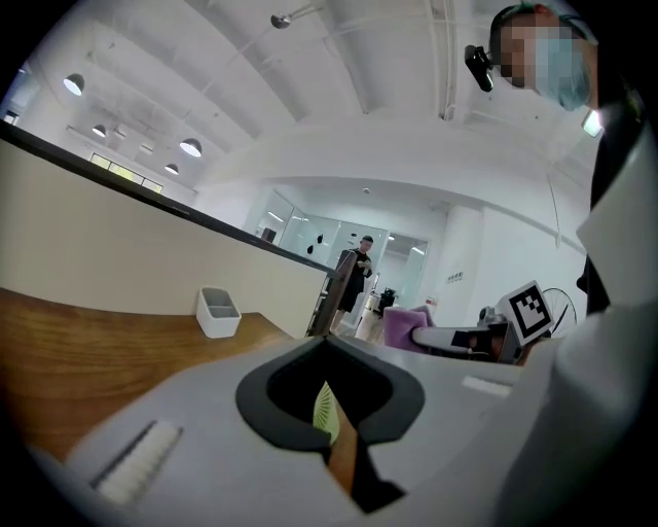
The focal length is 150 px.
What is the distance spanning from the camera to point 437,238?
2.96 meters

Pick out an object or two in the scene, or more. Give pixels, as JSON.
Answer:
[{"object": "fan", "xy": [324, 410]}]

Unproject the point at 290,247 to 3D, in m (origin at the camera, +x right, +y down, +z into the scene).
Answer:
(-1.028, -0.387, 4.420)

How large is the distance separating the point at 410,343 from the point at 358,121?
317.1cm

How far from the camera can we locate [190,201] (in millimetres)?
3939

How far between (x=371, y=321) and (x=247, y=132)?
5.84 meters

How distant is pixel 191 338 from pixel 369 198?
4096 millimetres

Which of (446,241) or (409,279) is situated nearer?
(446,241)

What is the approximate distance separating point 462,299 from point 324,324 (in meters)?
1.52

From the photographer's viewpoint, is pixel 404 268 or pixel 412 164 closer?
pixel 412 164

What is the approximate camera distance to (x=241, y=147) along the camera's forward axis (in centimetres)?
360.2

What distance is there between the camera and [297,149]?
249.5 cm

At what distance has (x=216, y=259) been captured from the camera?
398 mm

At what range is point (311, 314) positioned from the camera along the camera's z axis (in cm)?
103.4

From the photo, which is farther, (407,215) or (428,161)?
(407,215)

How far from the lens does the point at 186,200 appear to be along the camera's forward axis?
3.84m

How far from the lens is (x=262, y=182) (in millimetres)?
2985

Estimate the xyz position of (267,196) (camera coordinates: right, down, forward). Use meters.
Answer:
(-1.355, -1.516, 3.349)
